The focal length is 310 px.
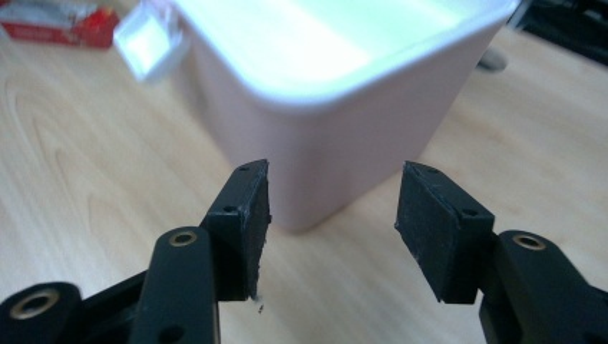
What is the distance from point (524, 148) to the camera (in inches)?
10.81

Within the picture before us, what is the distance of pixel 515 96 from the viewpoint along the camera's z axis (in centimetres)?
31.3

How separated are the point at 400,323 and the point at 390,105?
0.432 ft

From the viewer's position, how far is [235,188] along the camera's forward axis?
0.085 m

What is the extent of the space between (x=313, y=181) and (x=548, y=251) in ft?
0.390

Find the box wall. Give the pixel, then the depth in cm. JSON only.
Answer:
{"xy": [344, 144], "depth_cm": 15.9}

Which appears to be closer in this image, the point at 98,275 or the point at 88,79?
the point at 98,275

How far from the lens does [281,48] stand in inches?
10.23

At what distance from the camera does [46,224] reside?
216 mm

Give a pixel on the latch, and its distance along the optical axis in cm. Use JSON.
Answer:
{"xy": [146, 39], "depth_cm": 17.5}

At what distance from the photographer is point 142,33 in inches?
6.96

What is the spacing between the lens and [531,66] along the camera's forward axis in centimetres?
34.2

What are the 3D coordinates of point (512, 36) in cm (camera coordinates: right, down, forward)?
(25.4, -16.4, 37.5)

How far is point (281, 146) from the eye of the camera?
0.150m

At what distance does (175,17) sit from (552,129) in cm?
32.9

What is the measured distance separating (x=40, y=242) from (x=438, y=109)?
28.0cm

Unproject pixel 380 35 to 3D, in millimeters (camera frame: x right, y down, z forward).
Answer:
(63, -112, 255)

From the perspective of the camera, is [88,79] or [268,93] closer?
[268,93]

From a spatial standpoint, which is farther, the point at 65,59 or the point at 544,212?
the point at 65,59
